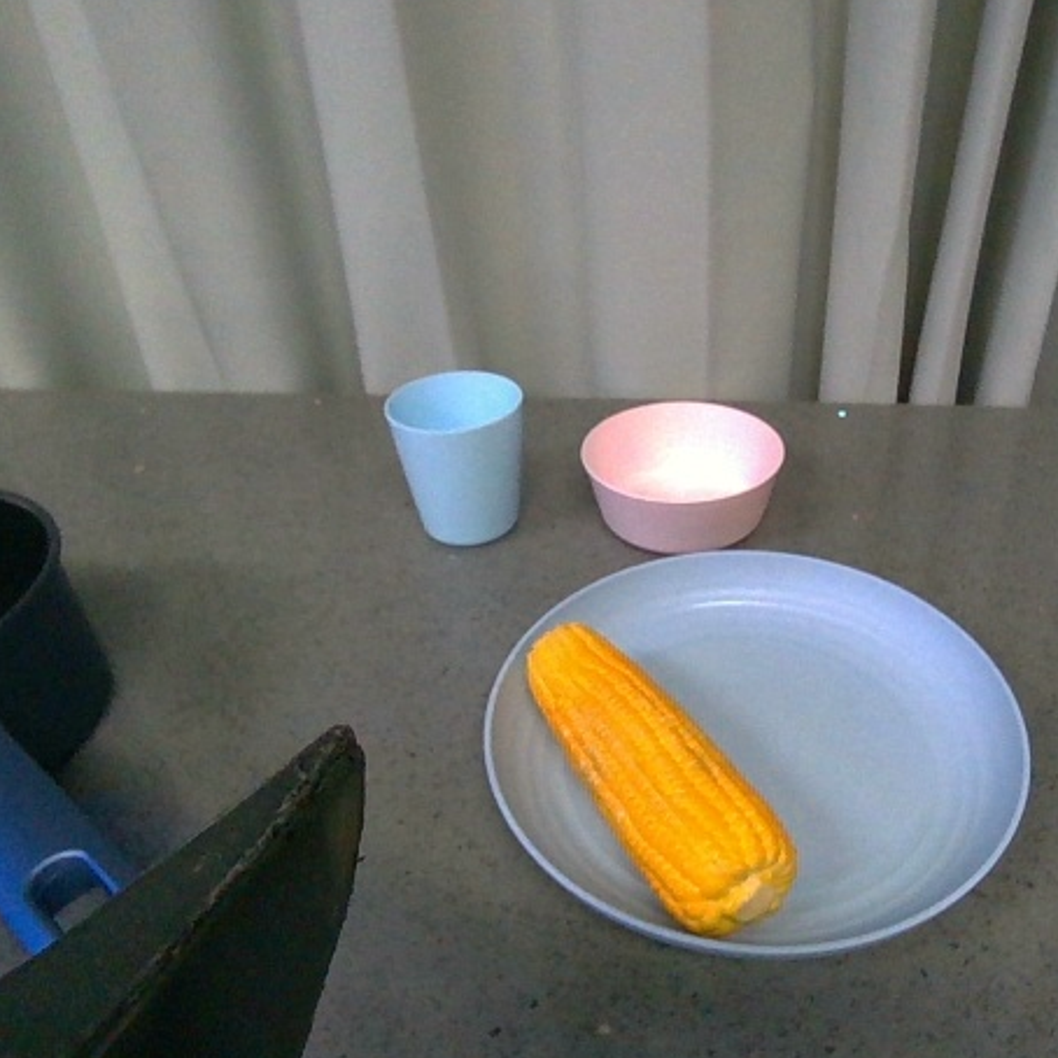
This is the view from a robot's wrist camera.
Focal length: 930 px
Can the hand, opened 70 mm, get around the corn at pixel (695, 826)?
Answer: Yes
